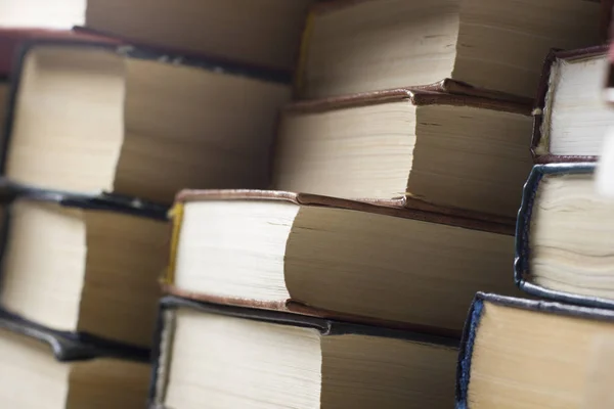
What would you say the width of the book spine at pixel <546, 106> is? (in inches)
1.7 inches wide.
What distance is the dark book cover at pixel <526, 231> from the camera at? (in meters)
The camera is 0.469 meters from the dark book cover at pixel <526, 231>.
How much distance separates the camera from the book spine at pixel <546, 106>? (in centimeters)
Close to 47.9 centimeters.
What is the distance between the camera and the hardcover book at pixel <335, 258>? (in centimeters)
50.3 centimeters from the camera.
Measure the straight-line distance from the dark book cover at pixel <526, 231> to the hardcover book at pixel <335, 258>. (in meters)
Around 0.078 meters, point to point.
